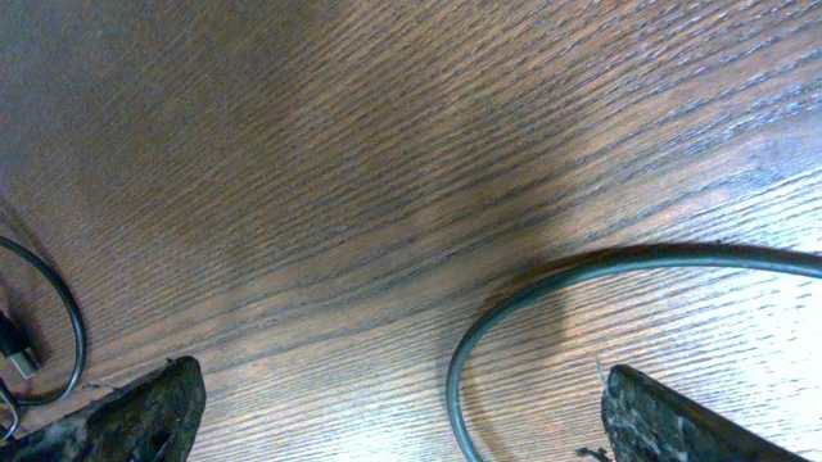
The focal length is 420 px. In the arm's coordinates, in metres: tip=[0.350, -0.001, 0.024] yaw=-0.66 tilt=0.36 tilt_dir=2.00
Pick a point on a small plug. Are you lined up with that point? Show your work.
Small plug: at (30, 367)
Going straight down, the gripper lands at: (442, 318)
Error right in the picture ≈ -0.206 m
Error up in the picture ≈ -0.060 m
Picture right, in the arm's axes = (cos(yaw), sin(yaw)) = (cos(-0.66), sin(-0.66)) = (0.790, -0.613)
Picture up, in the arm's axes = (-sin(yaw), cos(yaw)) = (0.613, 0.790)
Move = error right × picture right + error up × picture up = -0.206 × (0.790, -0.613) + (-0.060) × (0.613, 0.790) = (-0.200, 0.079) m
New position = tip + move = (0.350, -0.001) + (-0.200, 0.079) = (0.150, 0.078) m
Length of the move = √((-0.200)² + 0.079²) = 0.215 m
Lined up (within 0.02 m)? 0.215 ≥ 0.02, so no
